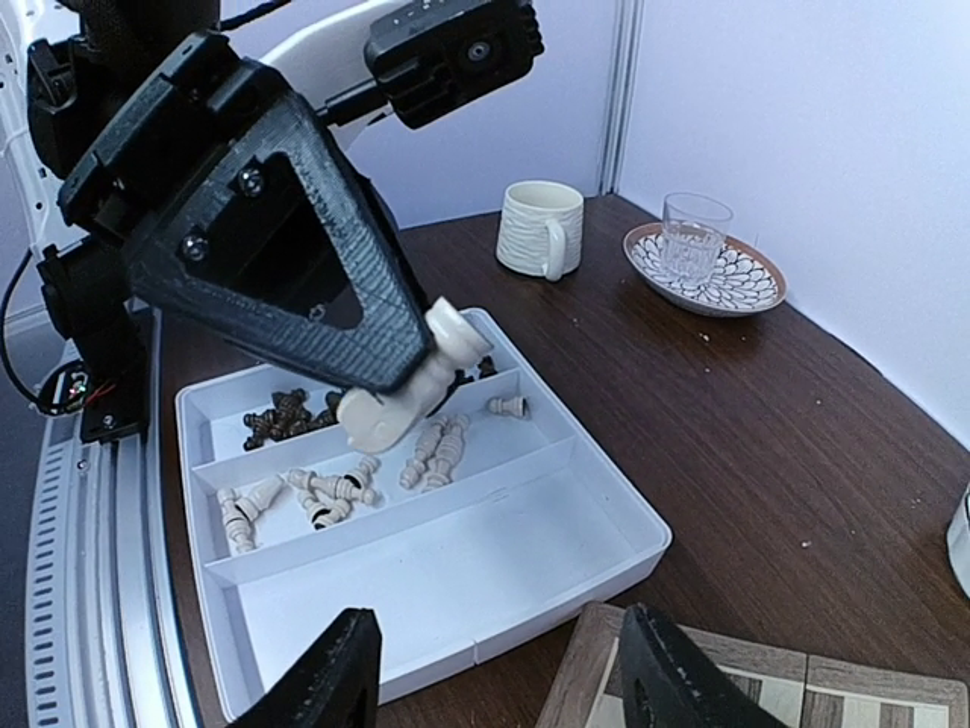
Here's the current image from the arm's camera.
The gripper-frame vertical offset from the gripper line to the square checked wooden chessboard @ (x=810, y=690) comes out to 17.1cm down.
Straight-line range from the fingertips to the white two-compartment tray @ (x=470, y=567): 22.6cm.
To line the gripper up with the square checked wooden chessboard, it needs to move 18.0cm to the right.
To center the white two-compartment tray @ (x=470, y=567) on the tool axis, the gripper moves 1.6cm to the left and 15.4cm down.
